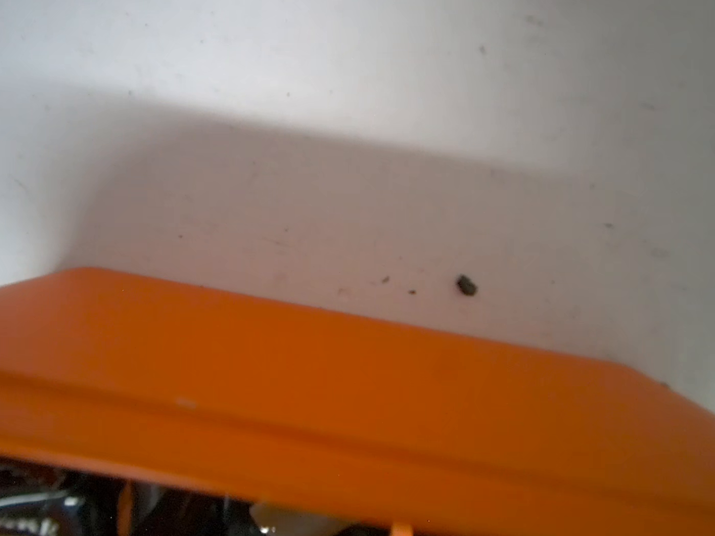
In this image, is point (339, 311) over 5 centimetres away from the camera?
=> yes
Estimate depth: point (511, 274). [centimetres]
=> approximately 9.5 centimetres
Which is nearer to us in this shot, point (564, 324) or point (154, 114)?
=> point (154, 114)
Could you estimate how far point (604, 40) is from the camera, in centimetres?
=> approximately 8.7 centimetres
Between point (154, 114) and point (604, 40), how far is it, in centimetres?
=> approximately 10.7 centimetres
